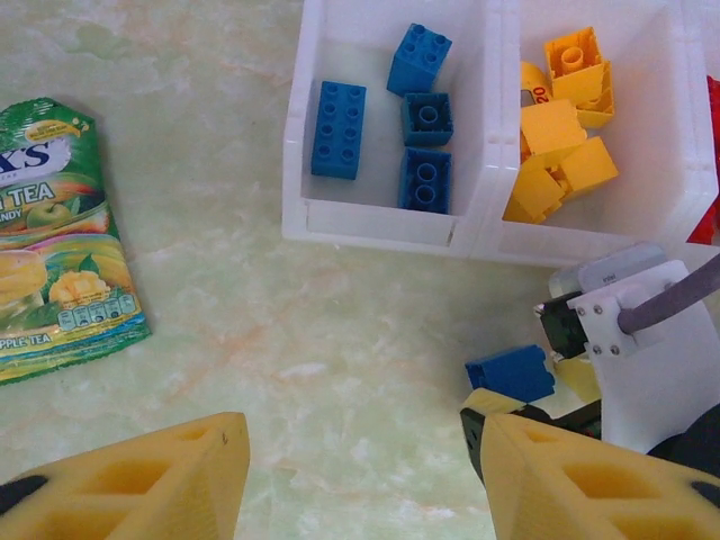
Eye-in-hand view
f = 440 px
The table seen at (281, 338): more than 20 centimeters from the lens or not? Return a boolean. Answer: True
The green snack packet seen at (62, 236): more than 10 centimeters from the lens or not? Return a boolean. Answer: True
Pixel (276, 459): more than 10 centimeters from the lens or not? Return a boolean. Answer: True
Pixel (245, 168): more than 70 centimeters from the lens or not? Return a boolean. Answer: False
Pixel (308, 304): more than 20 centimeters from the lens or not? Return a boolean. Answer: True
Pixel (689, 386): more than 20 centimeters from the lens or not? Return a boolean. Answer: False
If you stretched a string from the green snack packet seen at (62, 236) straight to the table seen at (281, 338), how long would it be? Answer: 14.7 centimeters
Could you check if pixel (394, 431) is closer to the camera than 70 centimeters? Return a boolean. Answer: True
